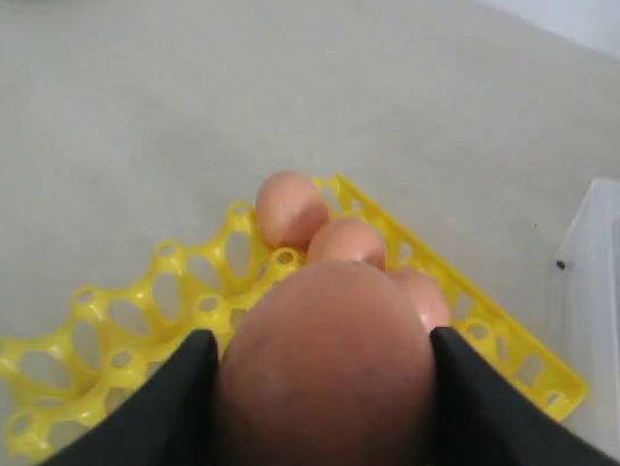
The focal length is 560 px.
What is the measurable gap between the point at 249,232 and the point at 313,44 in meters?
0.283

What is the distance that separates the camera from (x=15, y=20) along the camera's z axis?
59.7cm

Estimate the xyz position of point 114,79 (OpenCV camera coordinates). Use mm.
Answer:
(-177, -139, 517)

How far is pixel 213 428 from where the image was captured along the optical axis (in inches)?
3.99

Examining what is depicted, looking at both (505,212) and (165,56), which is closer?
(505,212)

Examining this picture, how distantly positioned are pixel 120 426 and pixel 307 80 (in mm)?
453

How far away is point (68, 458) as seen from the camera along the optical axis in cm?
7.3

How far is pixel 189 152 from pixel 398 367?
37.8cm

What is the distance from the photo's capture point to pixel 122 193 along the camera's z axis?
419 millimetres

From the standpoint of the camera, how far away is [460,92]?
0.481m

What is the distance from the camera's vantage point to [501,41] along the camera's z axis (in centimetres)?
53.0

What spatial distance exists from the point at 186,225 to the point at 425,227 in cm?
16.5

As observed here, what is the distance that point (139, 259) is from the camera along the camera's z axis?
1.233 ft

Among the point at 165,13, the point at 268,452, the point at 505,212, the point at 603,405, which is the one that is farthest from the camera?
the point at 165,13

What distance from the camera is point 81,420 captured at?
0.879 ft

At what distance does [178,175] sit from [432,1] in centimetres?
34.1

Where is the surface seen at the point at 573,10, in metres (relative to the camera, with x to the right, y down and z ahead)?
(0.243, -0.205, 0.515)

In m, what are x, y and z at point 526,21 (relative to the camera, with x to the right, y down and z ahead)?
(0.214, -0.209, 0.551)

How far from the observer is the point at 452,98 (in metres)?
0.476

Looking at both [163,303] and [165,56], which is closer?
[163,303]

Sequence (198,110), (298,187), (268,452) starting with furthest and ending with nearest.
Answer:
(198,110) > (298,187) > (268,452)

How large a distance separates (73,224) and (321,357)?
0.351m

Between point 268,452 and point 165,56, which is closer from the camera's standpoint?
point 268,452
